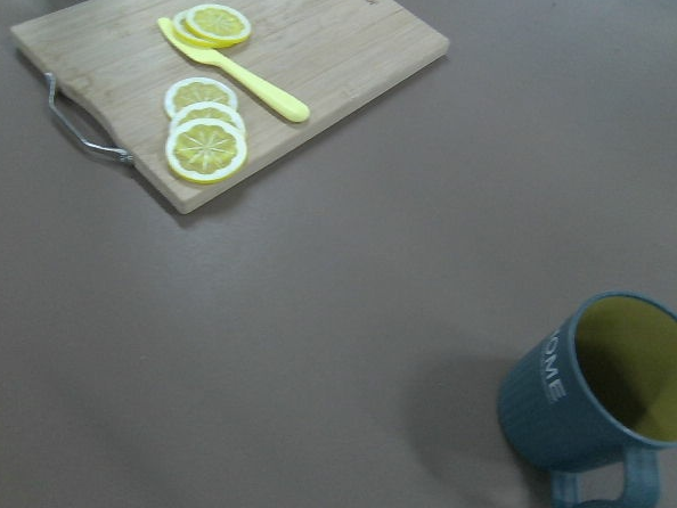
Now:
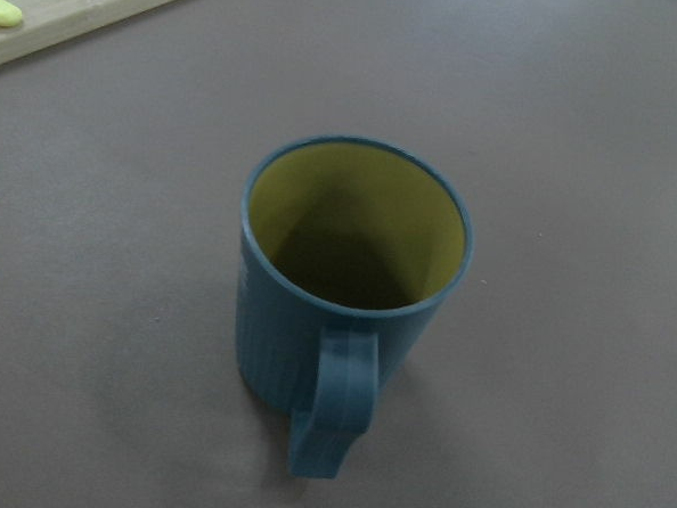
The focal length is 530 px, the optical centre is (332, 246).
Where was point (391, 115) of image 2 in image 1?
[588, 206]
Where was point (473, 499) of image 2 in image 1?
out of view
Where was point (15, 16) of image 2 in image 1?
[304, 114]
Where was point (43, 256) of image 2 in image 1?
[356, 326]
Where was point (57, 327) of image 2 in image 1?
[377, 384]
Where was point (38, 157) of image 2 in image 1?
[334, 239]
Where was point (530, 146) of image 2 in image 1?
out of view
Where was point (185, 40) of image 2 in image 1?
[417, 125]
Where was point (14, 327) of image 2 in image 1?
[349, 381]
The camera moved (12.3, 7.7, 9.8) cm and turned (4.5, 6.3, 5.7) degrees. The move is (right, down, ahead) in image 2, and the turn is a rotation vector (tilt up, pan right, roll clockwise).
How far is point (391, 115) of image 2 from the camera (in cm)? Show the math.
Same point in image 1: (588, 206)
Lens distortion: small
Without the rotation = (588, 206) rotated by (-4.5, -6.3, -5.7) degrees = (516, 227)
Parallax in x = 516 - 391 = 125 px
Pixels from centre = 516 - 332 = 184 px
Depth = (focal length * move right - pixels from centre * move ahead) / parallax = (530 * 12.3 - 184 * 9.8) / 125 = (6519 - 1803.2) / 125 = 4715.8 / 125 = 37.7 cm
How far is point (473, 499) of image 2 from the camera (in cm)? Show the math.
Same point in image 1: out of view, so can't triangulate
Estimated depth ~ 22.1 cm
